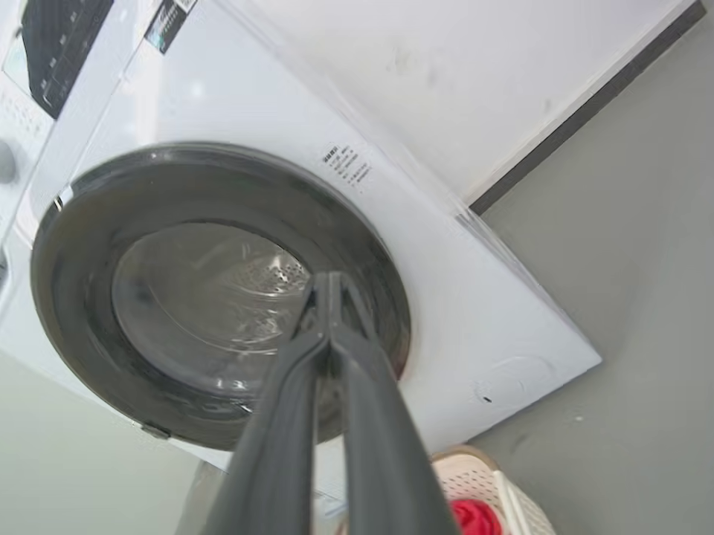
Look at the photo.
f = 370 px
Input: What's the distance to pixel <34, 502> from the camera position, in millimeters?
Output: 932 mm
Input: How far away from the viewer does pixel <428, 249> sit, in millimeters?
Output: 446 mm
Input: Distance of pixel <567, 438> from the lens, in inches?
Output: 22.1 in
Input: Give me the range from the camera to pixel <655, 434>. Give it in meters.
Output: 0.485 m
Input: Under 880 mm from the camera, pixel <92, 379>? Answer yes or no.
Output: yes
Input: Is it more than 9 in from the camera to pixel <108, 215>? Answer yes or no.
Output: yes
